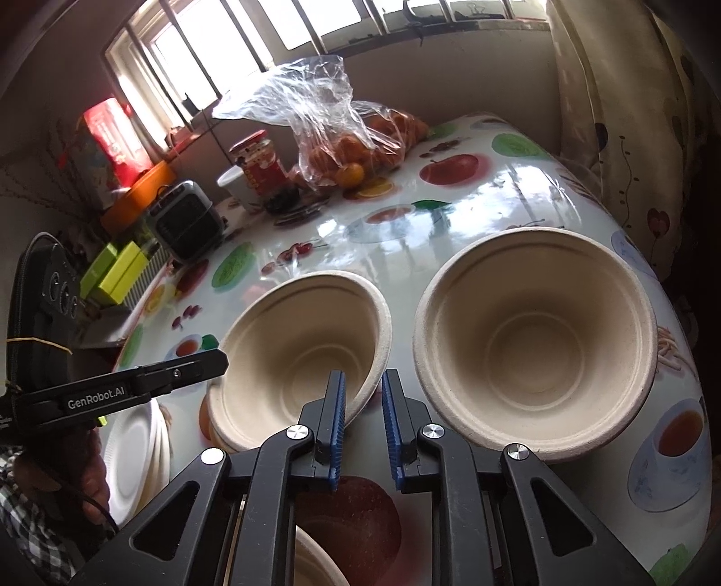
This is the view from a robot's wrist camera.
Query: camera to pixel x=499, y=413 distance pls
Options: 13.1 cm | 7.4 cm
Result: 13.1 cm
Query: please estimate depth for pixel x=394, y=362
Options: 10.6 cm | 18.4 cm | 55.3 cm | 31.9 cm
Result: 18.4 cm
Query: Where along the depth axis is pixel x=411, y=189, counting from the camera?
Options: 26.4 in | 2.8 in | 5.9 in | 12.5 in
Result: 12.5 in
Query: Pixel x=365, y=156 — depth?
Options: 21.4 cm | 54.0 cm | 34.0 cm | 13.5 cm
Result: 34.0 cm
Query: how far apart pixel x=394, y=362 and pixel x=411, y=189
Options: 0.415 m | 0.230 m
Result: 0.230 m
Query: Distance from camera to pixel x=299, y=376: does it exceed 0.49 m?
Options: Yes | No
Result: No
